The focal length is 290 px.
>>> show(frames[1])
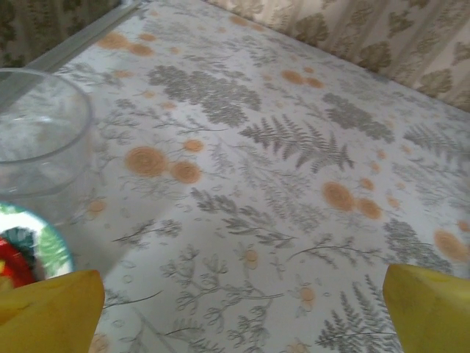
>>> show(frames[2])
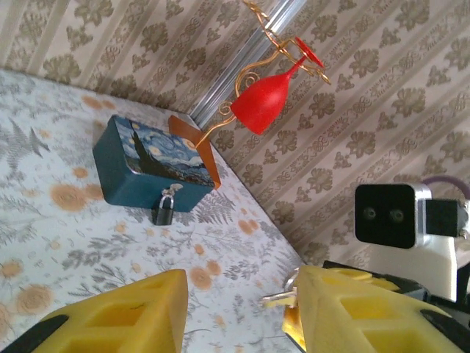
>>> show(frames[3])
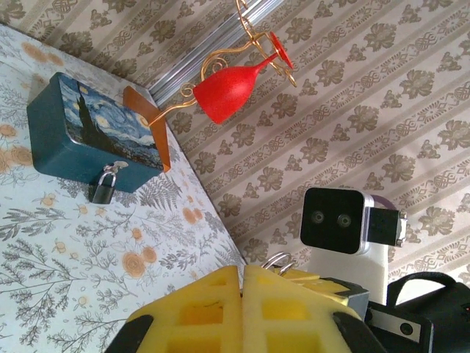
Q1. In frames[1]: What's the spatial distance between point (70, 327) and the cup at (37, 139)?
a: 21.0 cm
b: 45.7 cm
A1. a: 21.0 cm

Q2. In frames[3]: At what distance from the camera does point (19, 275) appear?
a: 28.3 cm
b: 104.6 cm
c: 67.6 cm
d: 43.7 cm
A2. a: 28.3 cm

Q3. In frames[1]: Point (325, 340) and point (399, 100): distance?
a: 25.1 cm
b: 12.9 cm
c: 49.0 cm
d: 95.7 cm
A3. c: 49.0 cm

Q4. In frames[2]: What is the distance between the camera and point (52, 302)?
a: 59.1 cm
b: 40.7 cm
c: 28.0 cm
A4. c: 28.0 cm

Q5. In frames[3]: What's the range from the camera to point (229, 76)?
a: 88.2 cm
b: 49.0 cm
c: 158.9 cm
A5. b: 49.0 cm

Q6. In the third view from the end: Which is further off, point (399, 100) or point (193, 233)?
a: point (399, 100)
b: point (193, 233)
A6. a: point (399, 100)

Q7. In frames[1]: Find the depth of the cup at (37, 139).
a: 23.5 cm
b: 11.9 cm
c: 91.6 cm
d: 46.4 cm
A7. a: 23.5 cm

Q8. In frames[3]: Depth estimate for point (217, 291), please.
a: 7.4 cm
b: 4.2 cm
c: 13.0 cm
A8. a: 7.4 cm

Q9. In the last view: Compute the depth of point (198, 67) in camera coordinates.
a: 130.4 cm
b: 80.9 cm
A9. b: 80.9 cm

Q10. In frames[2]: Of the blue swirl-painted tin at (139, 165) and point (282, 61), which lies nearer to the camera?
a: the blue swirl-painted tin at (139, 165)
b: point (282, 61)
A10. a: the blue swirl-painted tin at (139, 165)

